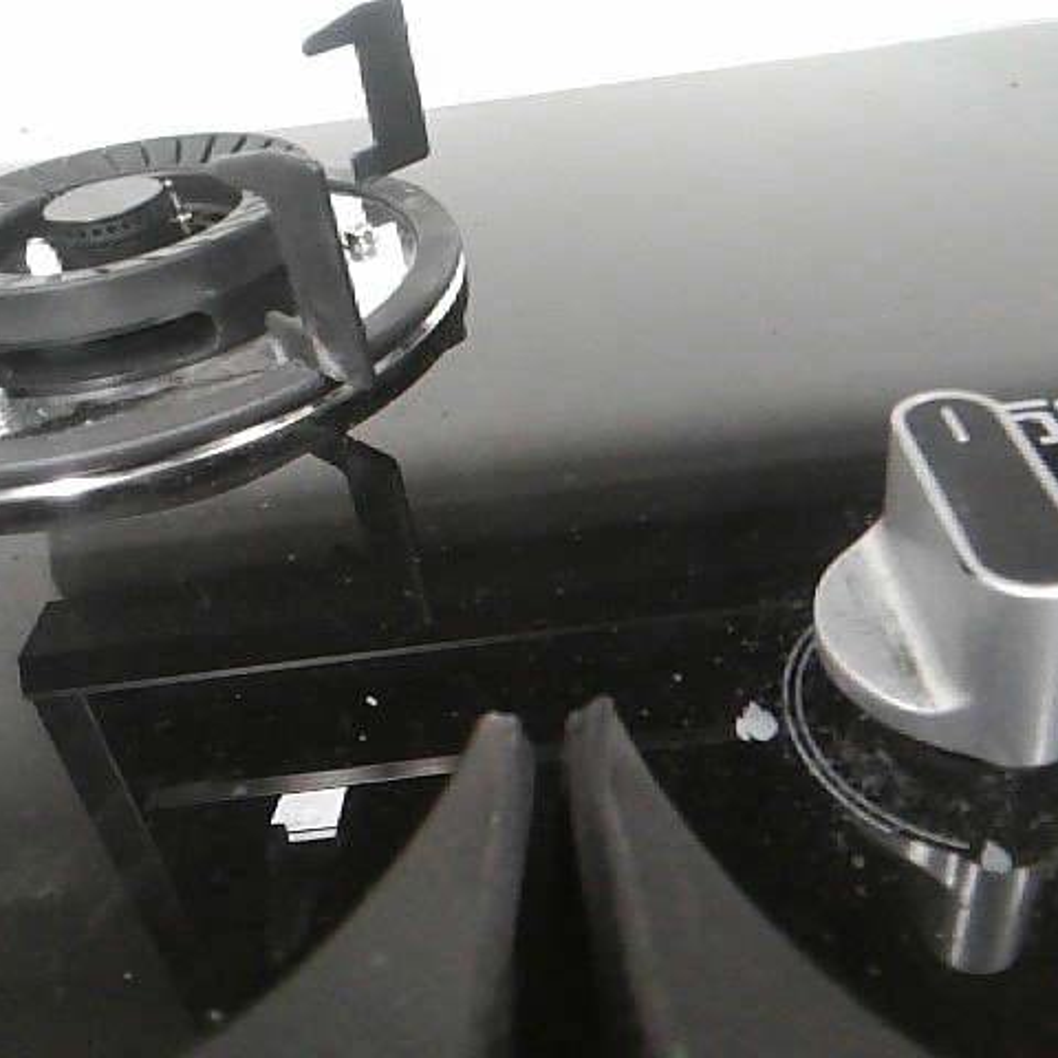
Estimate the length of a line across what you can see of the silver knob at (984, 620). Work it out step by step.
Actual size ≈ 3.8 cm
Edges: (932, 743), (1048, 471)
Apparent size = √((1048 − 932)² + (743 − 471)²) = 296 px
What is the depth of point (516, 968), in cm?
7.6
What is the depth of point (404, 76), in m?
0.34
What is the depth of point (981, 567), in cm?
12.7
